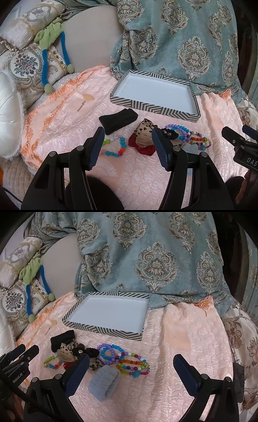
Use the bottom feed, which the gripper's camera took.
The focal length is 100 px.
> How much distance separates the camera from the box at x=103, y=329, in m? Tell me briefly.
It's 0.300 meters away.
> What's the depth of the grey-blue scrunchie at x=104, y=385 in this frame, in m? Tell me briefly.
0.170 meters or so.
> Looking at this photo, what's the depth of pixel x=182, y=340, in m? Tell me briefly.
I'd estimate 0.285 meters.
> how far away is pixel x=112, y=273 from the camera in this shot
(in m) Tell me briefly.
0.455 meters or so.
> How far into the scene is pixel x=98, y=314, counting from the camera, in m? Tell me briefly.
Around 0.399 meters.
> i need the depth for pixel x=113, y=405
(in m) Tell me briefly.
Its depth is about 0.163 meters.
> Give an estimate of the distance between pixel x=113, y=405 and the box at x=103, y=329. (in m) Tell me briefly.
About 0.217 meters.
